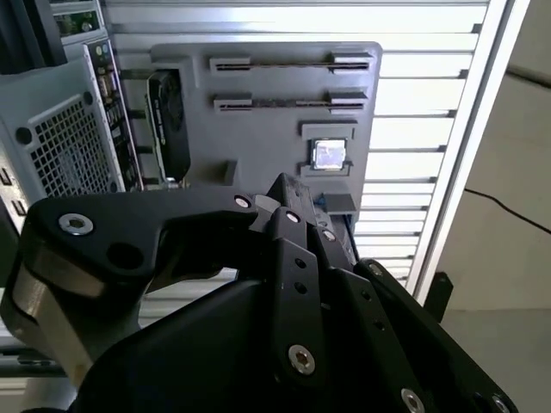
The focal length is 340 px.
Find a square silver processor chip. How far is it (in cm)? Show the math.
Pixel: (330, 151)
Endpoints: (312, 154), (345, 154)
Span in the image = 345 - 312 = 33 px
True span ≈ 3.4 cm
Depth = focal length * true span / span in the image = 340 * 3.4 / 33 = 35.0 cm
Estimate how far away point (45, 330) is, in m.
0.07
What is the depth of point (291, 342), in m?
0.07
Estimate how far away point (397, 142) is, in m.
0.37
